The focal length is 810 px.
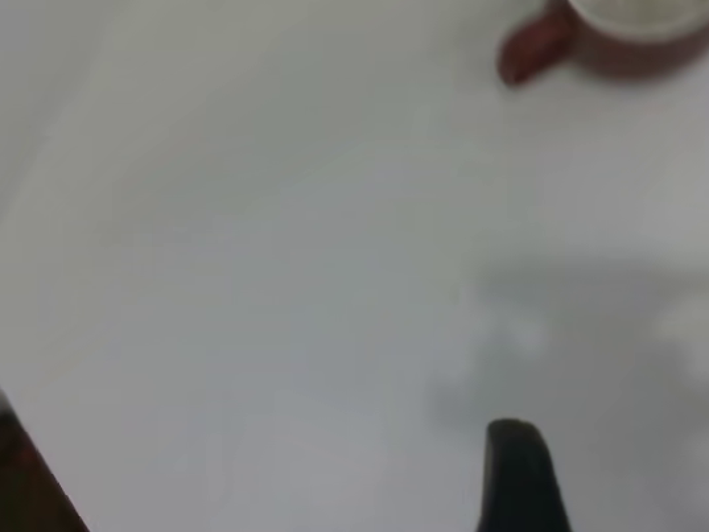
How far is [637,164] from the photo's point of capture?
1.377 ft

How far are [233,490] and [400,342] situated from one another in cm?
14.0

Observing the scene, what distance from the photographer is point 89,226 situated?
520 millimetres

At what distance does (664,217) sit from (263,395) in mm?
248

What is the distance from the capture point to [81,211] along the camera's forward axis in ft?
1.711

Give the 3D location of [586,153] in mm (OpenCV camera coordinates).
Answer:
(123, -59, 428)

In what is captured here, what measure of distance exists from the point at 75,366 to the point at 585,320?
1.041 ft

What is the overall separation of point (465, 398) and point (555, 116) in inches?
6.33

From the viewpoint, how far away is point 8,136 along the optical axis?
21.09 inches

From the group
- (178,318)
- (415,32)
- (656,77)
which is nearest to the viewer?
(656,77)

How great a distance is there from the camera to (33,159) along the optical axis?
0.531 metres

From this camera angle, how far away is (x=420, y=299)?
45.4 centimetres

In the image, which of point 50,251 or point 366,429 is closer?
point 366,429

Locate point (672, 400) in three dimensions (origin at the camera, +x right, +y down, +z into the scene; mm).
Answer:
(164, 70, 412)

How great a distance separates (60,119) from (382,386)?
0.869 feet

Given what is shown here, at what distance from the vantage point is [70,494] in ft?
1.732

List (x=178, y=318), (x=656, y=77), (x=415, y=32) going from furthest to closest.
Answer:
1. (x=178, y=318)
2. (x=415, y=32)
3. (x=656, y=77)

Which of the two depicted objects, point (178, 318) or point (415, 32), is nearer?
point (415, 32)

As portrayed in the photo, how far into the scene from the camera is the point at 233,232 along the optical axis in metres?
0.490

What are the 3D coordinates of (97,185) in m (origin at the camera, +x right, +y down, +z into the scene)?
(-0.161, -0.050, 0.518)

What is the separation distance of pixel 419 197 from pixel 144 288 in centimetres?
18.2

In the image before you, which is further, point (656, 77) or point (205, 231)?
point (205, 231)

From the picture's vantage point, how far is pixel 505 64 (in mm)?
401
